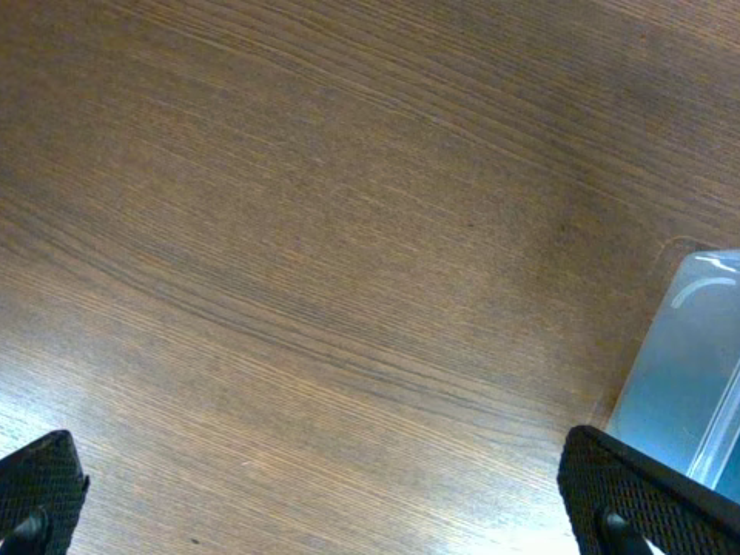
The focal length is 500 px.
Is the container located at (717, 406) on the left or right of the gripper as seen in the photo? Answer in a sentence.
Relative to the gripper, the container is on the right.

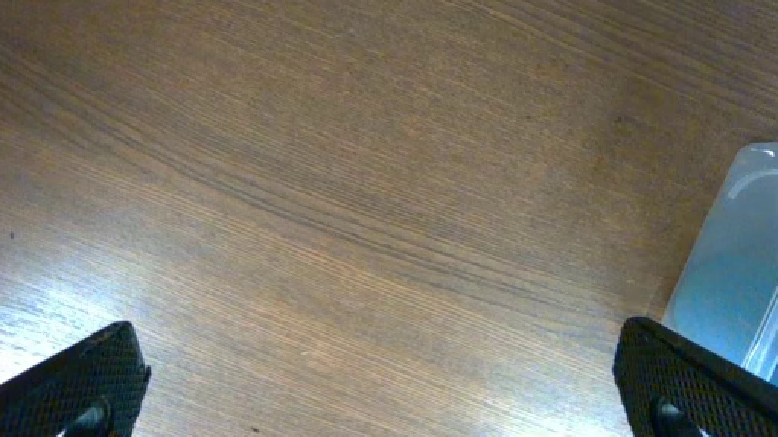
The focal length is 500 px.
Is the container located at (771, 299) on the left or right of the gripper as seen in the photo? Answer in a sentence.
Relative to the gripper, the container is on the right.

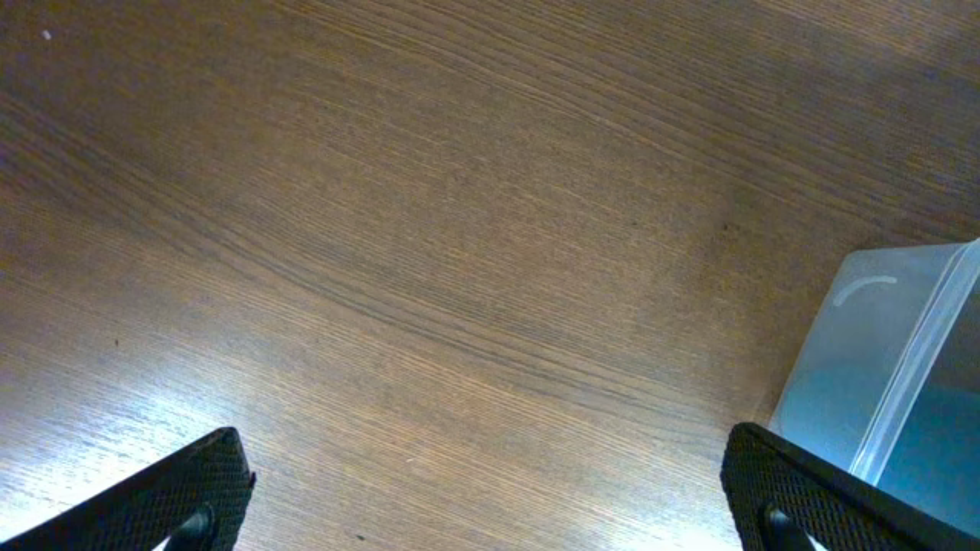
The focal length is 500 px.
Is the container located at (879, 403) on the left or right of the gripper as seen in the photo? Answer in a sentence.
Relative to the gripper, the container is on the right.

